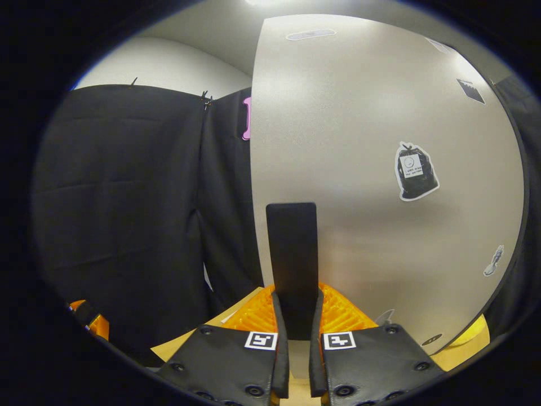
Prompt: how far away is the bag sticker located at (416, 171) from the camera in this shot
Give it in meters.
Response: 0.107

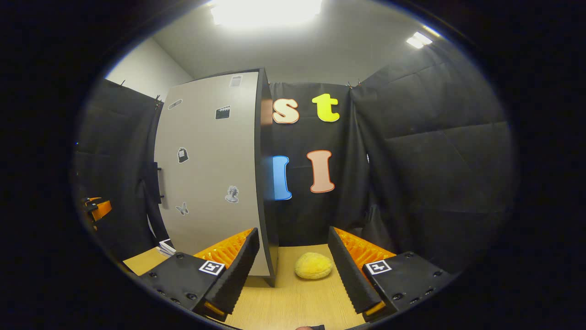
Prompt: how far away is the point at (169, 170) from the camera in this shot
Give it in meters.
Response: 0.326

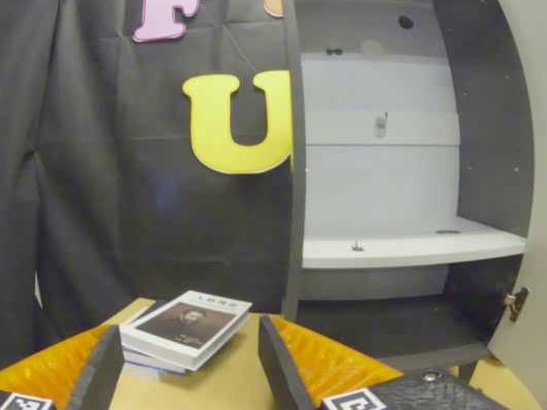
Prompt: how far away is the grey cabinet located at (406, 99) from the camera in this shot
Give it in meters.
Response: 0.235

